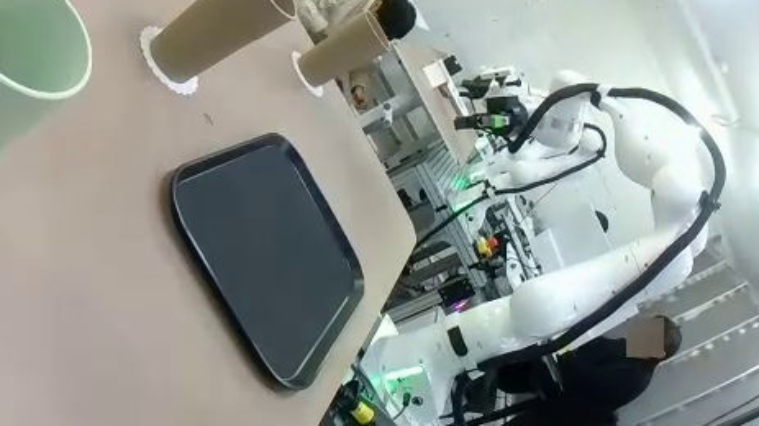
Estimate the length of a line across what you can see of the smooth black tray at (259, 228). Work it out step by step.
Actual size ≈ 26.0 cm
Opposite edges: (216, 154), (329, 348)
Apparent size = √((329 − 216)² + (348 − 154)²) = 225 px
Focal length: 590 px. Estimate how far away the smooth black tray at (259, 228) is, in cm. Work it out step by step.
Distance from the camera = focal length × actual size / apparent size = 590 × 26.0 / 225 = 68.2 cm
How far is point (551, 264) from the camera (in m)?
2.635
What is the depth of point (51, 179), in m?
0.439
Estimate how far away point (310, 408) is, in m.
0.622
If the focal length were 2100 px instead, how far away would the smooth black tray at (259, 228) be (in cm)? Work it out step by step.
Distance from the camera = focal length × actual size / apparent size = 2100 × 26.0 / 225 = 242.7 cm
